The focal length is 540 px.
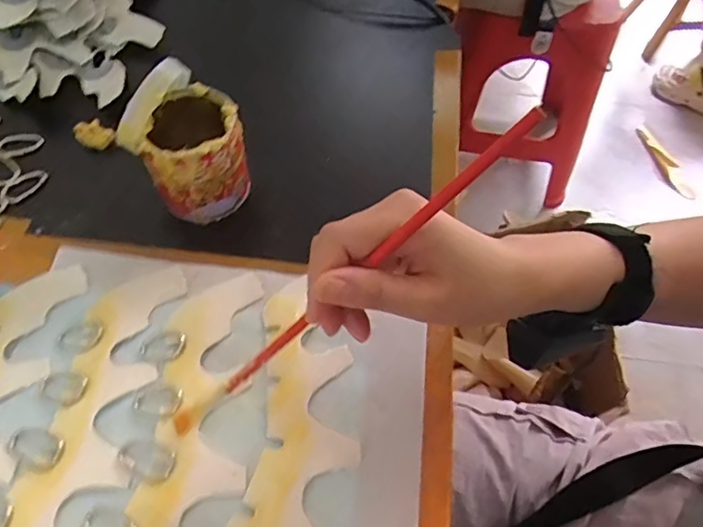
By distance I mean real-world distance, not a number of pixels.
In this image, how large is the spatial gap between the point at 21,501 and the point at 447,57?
44.4 cm

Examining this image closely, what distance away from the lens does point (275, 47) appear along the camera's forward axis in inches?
24.15

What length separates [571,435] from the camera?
1.575 ft

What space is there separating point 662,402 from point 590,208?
0.52 m

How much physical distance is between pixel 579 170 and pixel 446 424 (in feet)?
4.07

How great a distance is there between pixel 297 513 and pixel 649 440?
0.34 m

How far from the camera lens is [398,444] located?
0.31m

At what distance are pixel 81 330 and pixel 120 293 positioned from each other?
0.03 m

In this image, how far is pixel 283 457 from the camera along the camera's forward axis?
0.31 m

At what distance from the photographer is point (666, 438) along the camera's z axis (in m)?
0.48

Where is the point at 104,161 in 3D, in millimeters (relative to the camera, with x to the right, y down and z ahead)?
(-196, -81, 432)

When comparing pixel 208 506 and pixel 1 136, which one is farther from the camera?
pixel 1 136

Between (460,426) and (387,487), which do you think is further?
(460,426)

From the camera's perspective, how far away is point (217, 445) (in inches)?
12.35

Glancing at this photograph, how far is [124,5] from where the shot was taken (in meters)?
0.53

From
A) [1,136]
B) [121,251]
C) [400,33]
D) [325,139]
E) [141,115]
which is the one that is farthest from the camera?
[325,139]

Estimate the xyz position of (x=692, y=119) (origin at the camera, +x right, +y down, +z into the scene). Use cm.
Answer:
(103.2, -43.7, 165.0)

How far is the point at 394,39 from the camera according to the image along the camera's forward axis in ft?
1.78

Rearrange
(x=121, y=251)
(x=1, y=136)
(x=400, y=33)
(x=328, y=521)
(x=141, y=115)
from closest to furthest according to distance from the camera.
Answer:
(x=328, y=521) → (x=141, y=115) → (x=121, y=251) → (x=1, y=136) → (x=400, y=33)

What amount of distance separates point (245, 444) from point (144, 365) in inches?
3.26

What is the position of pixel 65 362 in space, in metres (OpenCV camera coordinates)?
(-0.179, 0.062, 0.340)

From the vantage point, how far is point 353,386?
334mm

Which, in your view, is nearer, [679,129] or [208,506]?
[208,506]
